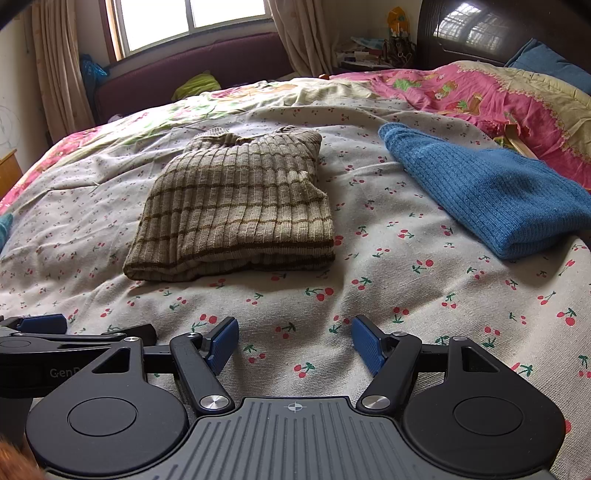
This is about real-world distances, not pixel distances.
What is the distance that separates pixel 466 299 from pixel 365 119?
390 millimetres

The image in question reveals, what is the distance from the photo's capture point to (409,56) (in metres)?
1.04

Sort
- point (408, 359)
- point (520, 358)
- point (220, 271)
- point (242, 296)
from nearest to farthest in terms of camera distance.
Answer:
point (408, 359) → point (520, 358) → point (242, 296) → point (220, 271)

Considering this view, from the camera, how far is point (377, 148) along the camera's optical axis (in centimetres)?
33.8

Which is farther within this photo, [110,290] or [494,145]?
[494,145]

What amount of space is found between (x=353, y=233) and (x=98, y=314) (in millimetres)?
239

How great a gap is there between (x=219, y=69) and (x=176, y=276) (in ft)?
6.74

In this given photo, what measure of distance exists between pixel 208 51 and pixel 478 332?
224.7 centimetres

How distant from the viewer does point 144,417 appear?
1.87 inches

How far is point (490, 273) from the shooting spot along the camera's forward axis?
0.509ft

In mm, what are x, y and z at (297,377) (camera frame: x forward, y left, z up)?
(139, -1, -66)

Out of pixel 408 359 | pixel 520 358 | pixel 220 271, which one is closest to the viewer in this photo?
pixel 408 359

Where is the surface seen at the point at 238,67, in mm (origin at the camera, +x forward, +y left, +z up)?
(1661, 430, 1395)

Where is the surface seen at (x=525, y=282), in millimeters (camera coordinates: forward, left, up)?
(144, -162, -19)

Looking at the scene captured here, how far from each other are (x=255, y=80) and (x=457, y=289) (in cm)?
210.3

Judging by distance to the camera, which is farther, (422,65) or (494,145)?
(422,65)

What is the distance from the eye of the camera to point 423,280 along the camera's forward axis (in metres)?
0.17

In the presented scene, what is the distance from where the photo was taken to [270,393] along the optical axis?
5.19 inches

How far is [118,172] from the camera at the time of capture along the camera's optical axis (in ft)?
1.38

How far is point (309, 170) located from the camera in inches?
10.42

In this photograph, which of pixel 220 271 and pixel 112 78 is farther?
pixel 112 78

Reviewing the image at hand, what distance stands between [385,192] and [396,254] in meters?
0.11

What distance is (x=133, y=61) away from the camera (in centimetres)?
153.9
